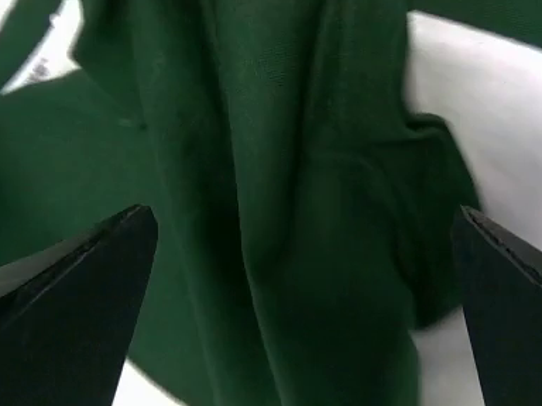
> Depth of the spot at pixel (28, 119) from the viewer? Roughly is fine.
24cm.
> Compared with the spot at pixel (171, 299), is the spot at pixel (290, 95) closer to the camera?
Yep.
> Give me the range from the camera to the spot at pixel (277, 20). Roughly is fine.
17cm.
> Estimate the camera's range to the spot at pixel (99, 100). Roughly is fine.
22cm.
